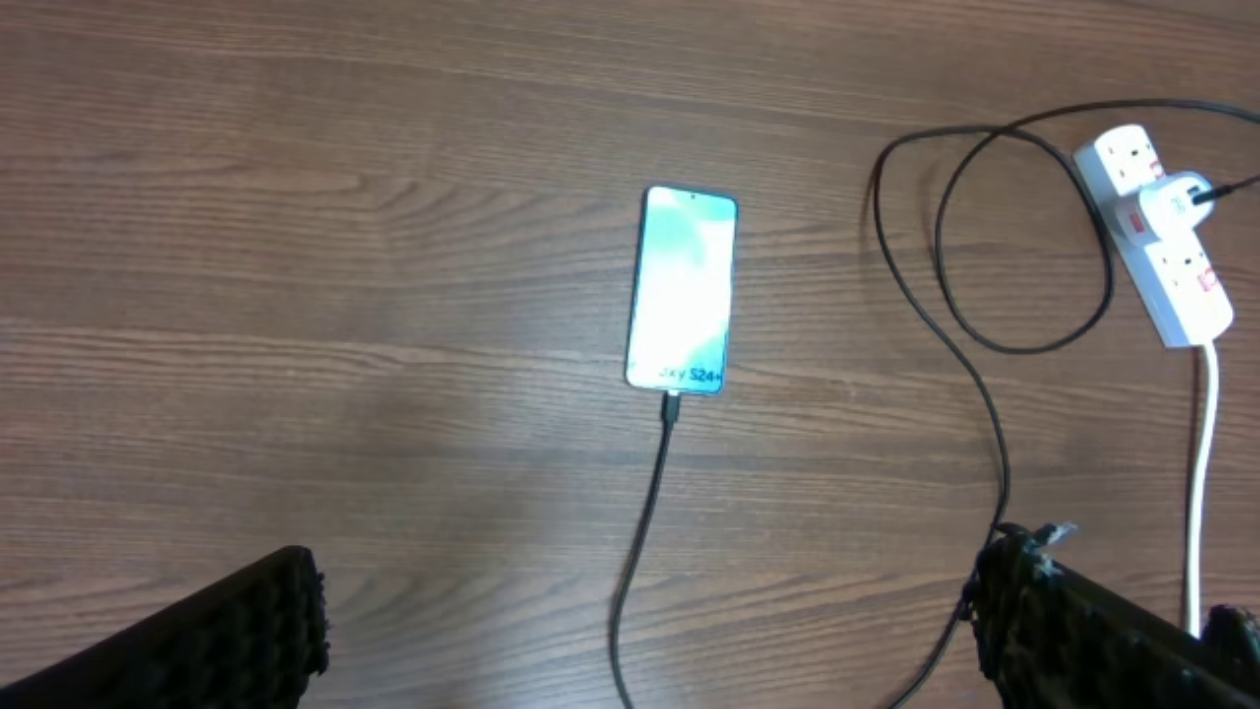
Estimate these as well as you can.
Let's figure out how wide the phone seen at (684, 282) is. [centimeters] Probably around 7.4 centimeters.
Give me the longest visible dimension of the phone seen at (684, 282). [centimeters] I'd put the phone seen at (684, 282) at 15.5 centimeters.
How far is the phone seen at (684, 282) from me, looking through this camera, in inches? I'd say 19.4 inches.
